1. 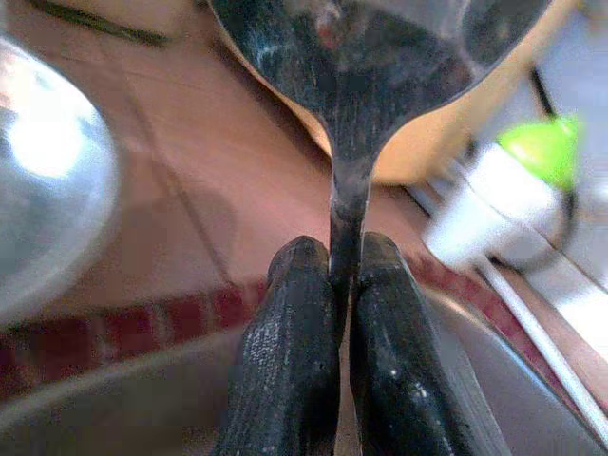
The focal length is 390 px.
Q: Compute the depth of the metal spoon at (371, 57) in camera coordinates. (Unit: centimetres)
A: about 7.5 cm
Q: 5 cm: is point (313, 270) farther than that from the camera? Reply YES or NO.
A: YES
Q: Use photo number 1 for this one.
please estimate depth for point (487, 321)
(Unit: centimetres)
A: about 25.1 cm
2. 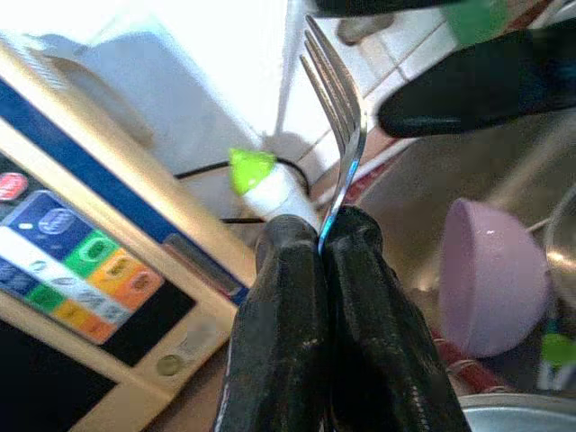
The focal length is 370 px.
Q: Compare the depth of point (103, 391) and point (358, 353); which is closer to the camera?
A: point (358, 353)
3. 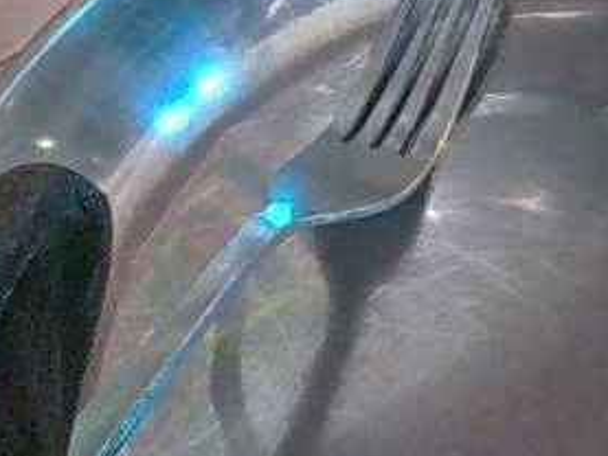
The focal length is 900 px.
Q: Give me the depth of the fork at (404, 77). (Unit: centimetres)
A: about 16.0 cm
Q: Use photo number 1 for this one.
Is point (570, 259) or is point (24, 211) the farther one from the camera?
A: point (570, 259)
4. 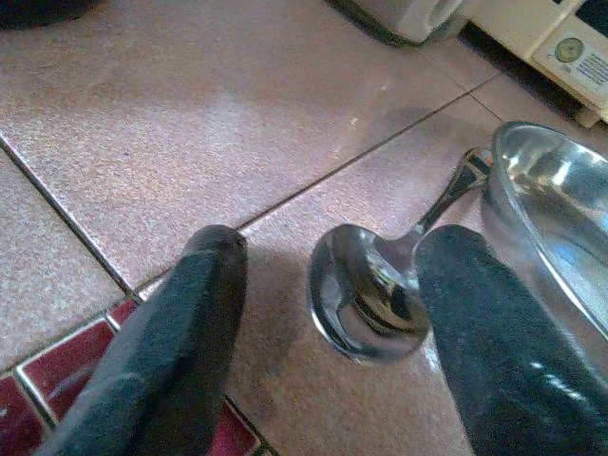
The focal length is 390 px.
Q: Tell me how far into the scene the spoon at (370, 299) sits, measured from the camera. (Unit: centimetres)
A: about 11.8 cm
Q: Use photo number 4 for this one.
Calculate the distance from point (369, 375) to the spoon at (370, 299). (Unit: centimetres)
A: about 2.2 cm
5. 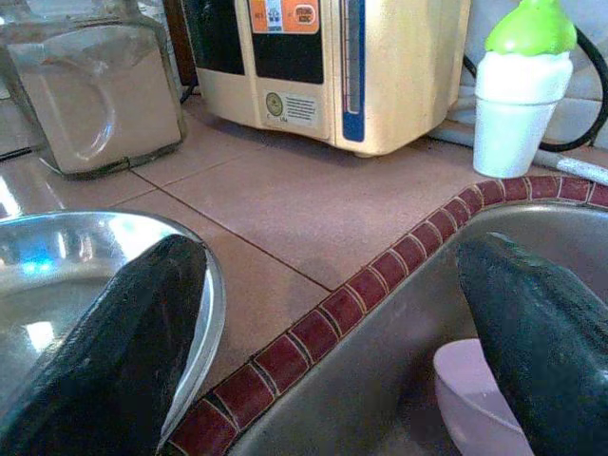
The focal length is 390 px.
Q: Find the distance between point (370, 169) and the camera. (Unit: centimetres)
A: about 29.2 cm
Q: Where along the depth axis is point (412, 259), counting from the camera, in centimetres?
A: about 21.0 cm
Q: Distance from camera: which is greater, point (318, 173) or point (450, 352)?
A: point (318, 173)
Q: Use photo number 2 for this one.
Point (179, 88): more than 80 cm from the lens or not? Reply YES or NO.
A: NO
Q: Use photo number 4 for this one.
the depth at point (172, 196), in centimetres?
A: about 11.7 cm
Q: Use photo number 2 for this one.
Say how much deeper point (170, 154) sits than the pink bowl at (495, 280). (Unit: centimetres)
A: about 12.4 cm
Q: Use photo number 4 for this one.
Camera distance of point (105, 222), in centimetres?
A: about 10.3 cm
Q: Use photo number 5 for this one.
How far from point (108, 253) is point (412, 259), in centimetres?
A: about 15.9 cm
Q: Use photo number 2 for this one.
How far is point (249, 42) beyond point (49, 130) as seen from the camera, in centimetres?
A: about 17.5 cm
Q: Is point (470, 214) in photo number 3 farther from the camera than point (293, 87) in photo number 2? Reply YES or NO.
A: NO
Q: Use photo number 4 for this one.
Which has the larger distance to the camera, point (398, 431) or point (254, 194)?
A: point (254, 194)
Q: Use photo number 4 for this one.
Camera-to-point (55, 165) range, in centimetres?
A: about 10.7 cm
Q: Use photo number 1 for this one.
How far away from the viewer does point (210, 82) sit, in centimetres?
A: about 30.2 cm
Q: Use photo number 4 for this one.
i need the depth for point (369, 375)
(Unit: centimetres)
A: about 10.9 cm
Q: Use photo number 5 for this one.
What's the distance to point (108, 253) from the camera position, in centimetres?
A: about 19.1 cm
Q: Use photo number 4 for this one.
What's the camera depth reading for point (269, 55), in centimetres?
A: about 19.3 cm
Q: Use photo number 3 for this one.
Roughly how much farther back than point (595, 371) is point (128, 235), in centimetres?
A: about 3.7 cm
